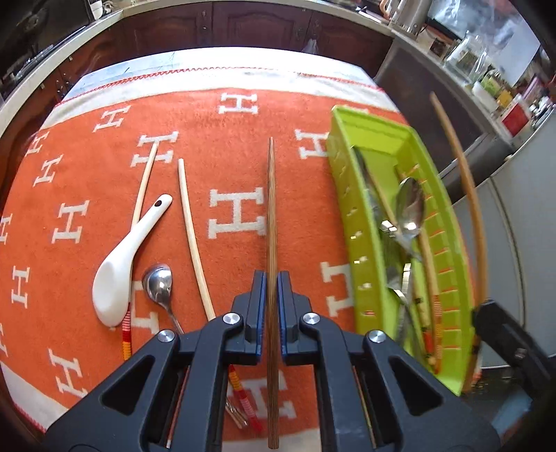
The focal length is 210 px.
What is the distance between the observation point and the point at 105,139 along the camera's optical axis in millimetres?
184

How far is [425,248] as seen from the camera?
18.3 centimetres

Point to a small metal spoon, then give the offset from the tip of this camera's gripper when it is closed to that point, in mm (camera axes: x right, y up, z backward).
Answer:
(158, 282), offset (-81, -11, -3)

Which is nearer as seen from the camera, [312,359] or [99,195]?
[312,359]

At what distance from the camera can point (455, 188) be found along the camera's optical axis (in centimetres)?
51.3

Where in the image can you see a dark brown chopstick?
[271, 216]

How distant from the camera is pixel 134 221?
15.1cm

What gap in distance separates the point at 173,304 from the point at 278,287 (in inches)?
3.31

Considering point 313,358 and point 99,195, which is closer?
point 313,358

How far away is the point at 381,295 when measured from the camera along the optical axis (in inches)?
4.67

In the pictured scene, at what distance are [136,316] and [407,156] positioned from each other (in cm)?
32.5

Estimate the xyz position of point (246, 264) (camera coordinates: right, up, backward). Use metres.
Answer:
(-0.019, -0.034, -0.157)

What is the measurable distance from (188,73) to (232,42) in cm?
56.4

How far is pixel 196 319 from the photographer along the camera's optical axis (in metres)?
0.133

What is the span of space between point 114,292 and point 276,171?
6.77 inches

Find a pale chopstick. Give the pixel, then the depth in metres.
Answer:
[191, 229], 0.156 metres

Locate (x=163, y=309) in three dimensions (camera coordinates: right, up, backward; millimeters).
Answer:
(-79, -66, -131)

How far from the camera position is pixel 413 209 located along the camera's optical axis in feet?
0.590

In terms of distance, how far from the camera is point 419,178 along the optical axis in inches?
8.00

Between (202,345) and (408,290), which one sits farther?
(408,290)

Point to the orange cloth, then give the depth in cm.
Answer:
(236, 115), 22.3 cm

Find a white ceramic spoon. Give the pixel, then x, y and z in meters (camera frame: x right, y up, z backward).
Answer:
[117, 274], at (-0.107, -0.039, -0.117)
